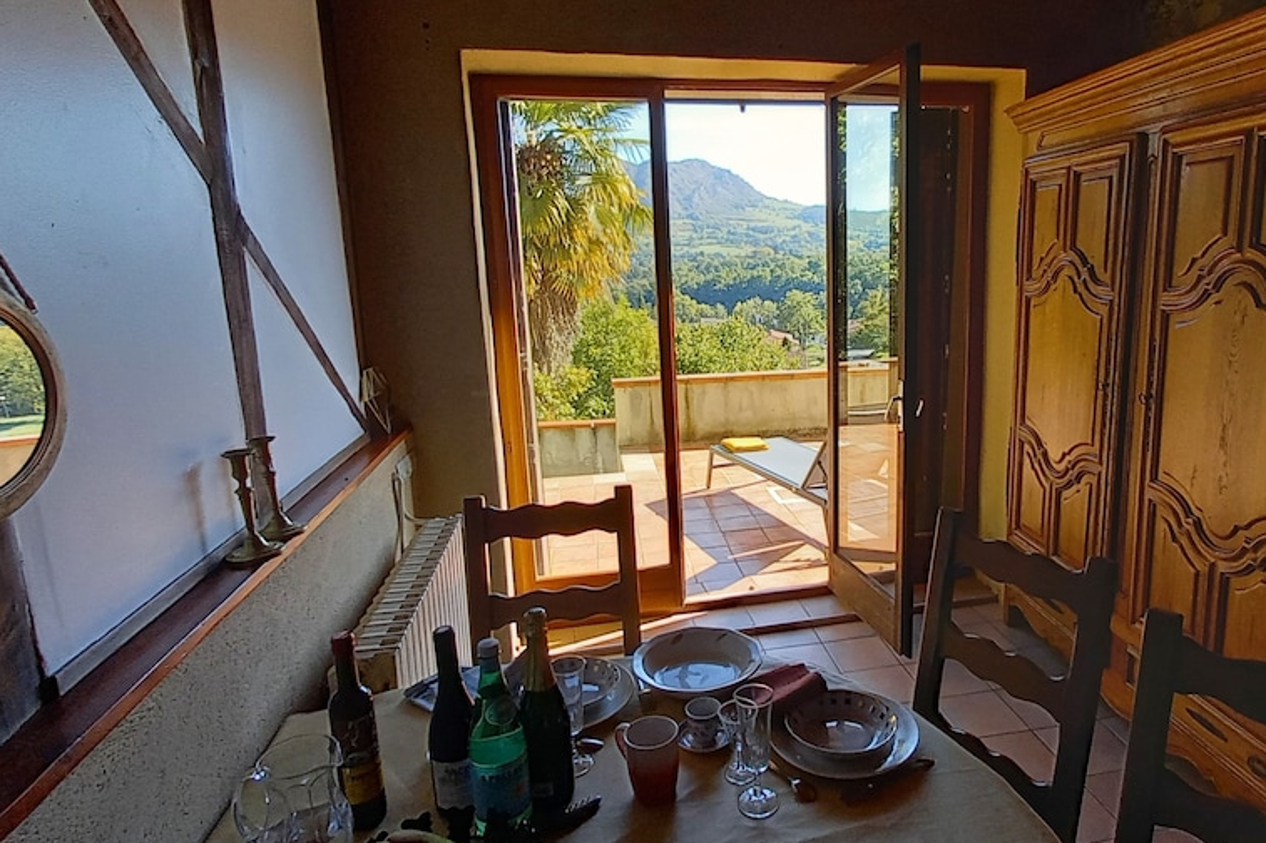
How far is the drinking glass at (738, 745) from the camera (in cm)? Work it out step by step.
Edge pixels: (725, 702), (745, 786)
True size ≈ 13.3 cm
Apparent size = √((745 - 725)² + (786 - 702)²) = 86 px
Focal length ≈ 790 px
Distance = focal length · true size / apparent size = 790 · 13.3 / 86 = 122.2 cm
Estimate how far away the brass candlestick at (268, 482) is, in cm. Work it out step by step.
Edge pixels: (254, 437), (286, 541)
True size ≈ 21.5 cm
Apparent size = √((286 - 254)² + (541 - 437)²) = 109 px
Distance = focal length · true size / apparent size = 790 · 21.5 / 109 = 155.8 cm
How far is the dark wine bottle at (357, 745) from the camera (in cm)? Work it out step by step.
Edge pixels: (339, 634), (369, 831)
True size ≈ 28.5 cm
Apparent size = √((369 - 339)² + (831 - 634)²) = 199 px
Distance = focal length · true size / apparent size = 790 · 28.5 / 199 = 113.1 cm
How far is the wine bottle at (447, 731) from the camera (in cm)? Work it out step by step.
Edge pixels: (450, 625), (450, 833)
True size ≈ 29.6 cm
Apparent size = 833 - 625 = 208 px
Distance = focal length · true size / apparent size = 790 · 29.6 / 208 = 112.4 cm
